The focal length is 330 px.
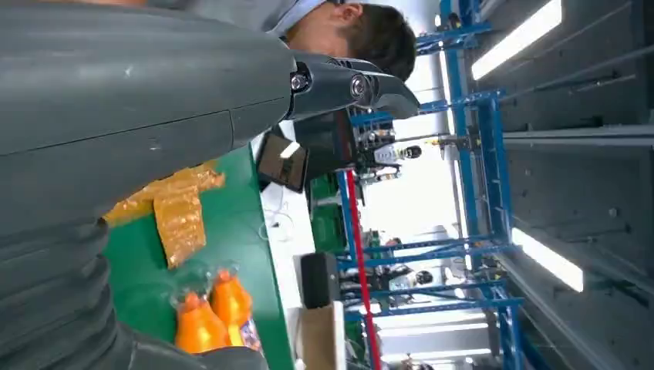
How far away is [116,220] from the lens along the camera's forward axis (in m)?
0.448
